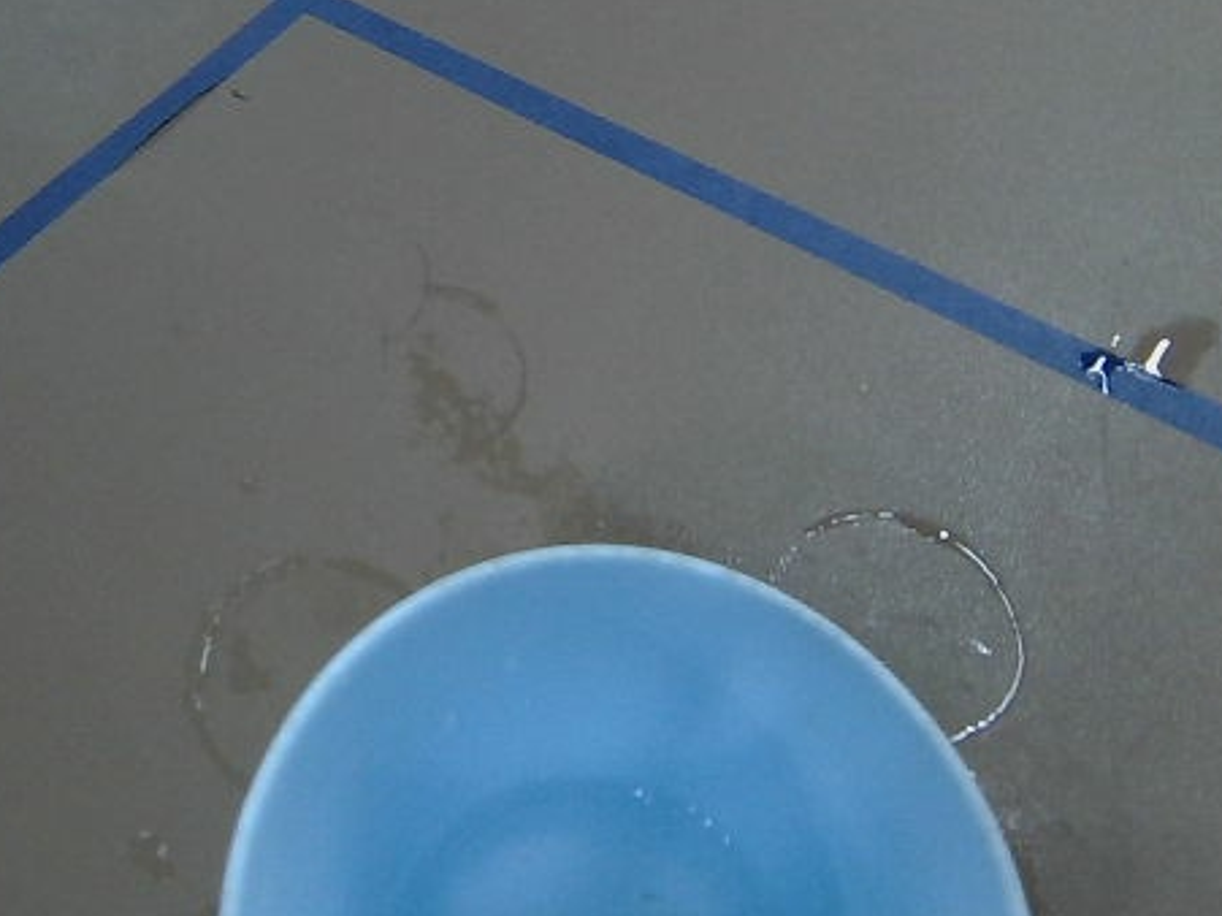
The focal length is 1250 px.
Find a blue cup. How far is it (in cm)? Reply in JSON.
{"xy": [586, 762], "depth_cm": 18.1}
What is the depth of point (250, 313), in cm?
26.7
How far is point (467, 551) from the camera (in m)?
0.232
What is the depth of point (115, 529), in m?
0.238
